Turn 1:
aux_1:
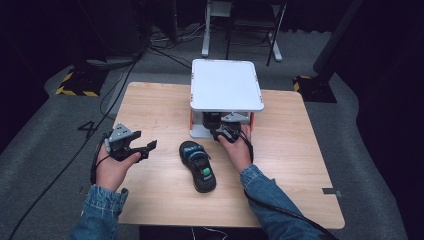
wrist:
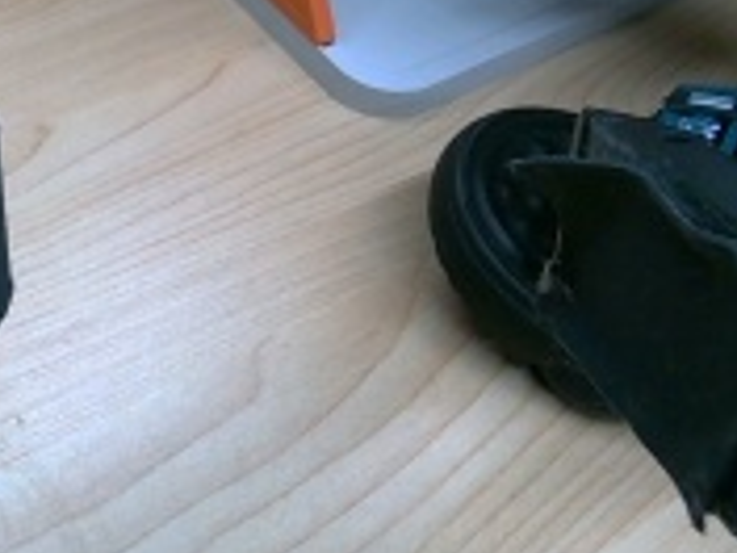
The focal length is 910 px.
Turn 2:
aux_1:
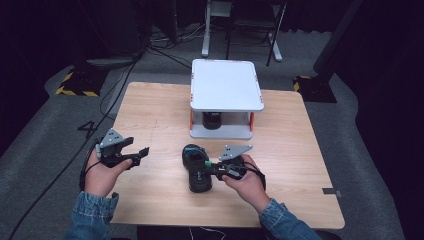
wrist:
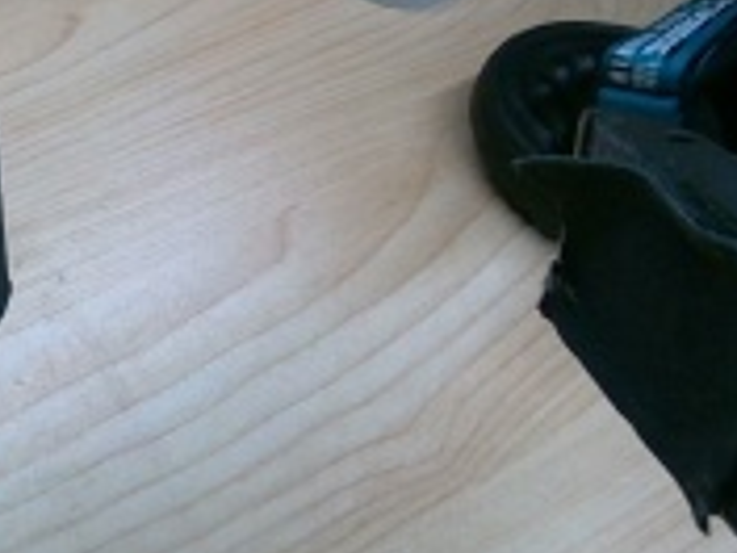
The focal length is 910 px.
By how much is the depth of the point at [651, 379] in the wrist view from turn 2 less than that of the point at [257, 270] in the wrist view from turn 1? 152 mm.
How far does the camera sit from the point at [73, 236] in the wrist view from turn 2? 228 mm.
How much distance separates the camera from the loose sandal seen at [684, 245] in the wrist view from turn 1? 90 mm.
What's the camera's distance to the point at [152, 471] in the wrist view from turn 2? 201 mm.
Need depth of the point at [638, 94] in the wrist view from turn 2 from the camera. 223 mm.
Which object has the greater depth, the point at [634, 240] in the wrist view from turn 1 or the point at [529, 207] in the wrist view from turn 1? The point at [529, 207] in the wrist view from turn 1.
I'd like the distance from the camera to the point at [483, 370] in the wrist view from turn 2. 234 mm.
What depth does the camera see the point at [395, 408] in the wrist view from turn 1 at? 234 mm.
